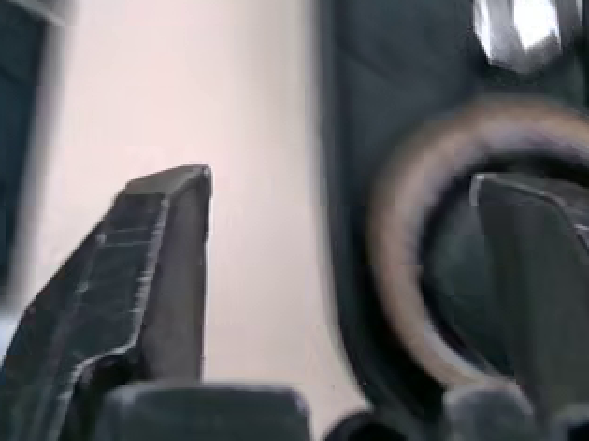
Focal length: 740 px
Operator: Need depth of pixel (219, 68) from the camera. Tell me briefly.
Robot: The distance from the camera to pixel (219, 68) is 6.3in.
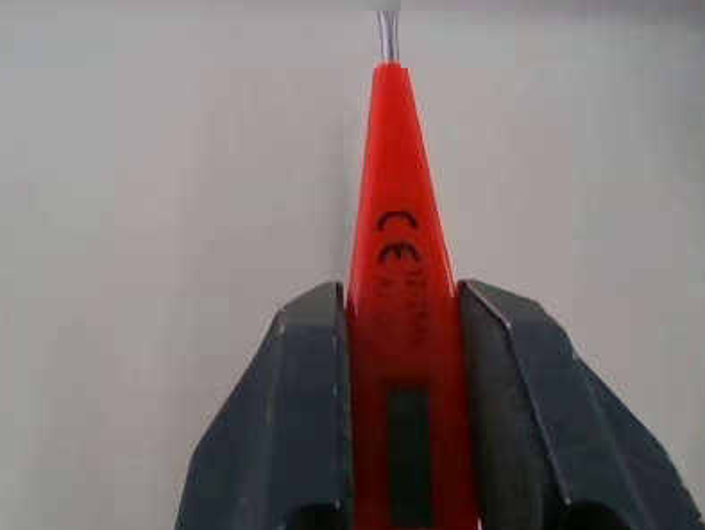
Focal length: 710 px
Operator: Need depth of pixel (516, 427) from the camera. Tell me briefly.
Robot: The distance from the camera to pixel (516, 427) is 2.7in.
